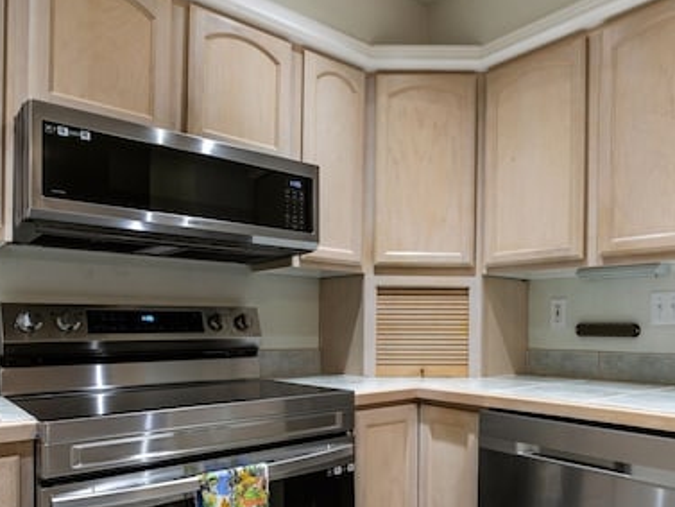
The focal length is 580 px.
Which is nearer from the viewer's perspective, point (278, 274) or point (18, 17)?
point (18, 17)

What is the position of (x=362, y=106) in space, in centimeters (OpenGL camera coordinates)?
(11, 56, -229)

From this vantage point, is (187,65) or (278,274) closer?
(187,65)

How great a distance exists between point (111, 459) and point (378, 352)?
1.13 meters

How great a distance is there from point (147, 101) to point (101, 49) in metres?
0.17

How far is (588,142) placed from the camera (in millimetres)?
1855

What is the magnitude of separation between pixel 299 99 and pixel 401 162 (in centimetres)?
43

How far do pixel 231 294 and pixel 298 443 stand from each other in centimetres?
77

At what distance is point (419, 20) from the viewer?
9.10ft

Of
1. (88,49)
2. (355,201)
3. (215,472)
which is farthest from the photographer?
(355,201)

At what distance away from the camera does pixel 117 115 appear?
1.77 metres

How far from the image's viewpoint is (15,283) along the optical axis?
1.88 meters

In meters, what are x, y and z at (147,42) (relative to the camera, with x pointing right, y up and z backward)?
(-0.53, 0.60, -1.84)

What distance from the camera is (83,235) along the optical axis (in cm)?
171

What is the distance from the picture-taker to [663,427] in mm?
1229

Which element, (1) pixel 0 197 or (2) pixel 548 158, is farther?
(2) pixel 548 158

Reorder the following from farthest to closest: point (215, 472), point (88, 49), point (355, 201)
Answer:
point (355, 201)
point (88, 49)
point (215, 472)

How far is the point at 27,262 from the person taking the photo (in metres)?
1.91

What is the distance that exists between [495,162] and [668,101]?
661 millimetres

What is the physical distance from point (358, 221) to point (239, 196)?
0.56 m

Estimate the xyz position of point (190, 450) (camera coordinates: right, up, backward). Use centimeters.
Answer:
(-35, -48, -143)

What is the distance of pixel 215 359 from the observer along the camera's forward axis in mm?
2107

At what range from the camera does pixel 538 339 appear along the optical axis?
2.28m
